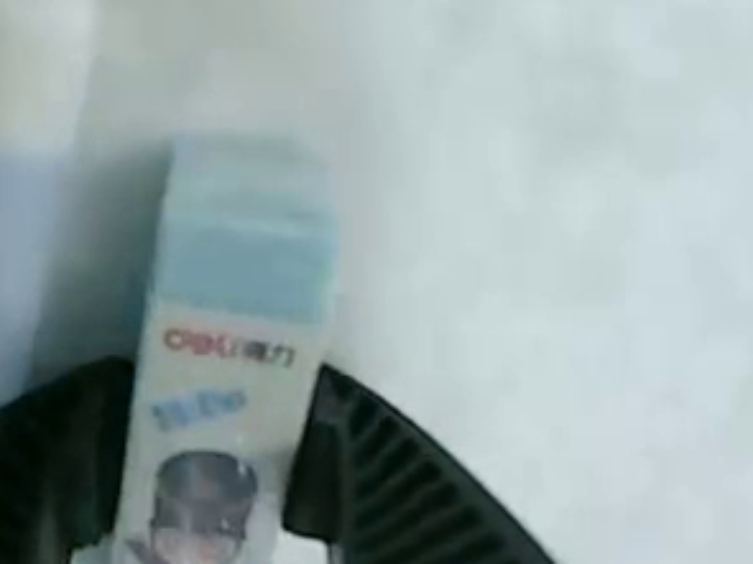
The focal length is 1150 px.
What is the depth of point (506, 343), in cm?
12.5
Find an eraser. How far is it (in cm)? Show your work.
Position in the image: (223, 292)
Opposite edges: (130, 414), (299, 440)
Span in pixels = √((299 - 130)² + (440 - 414)²) = 171 px
Physical span ≈ 1.7 cm
Depth = focal length × physical span / span in pixels = 1150 × 1.7 / 171 = 11.4 cm
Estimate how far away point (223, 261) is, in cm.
10.6
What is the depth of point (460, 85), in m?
0.113
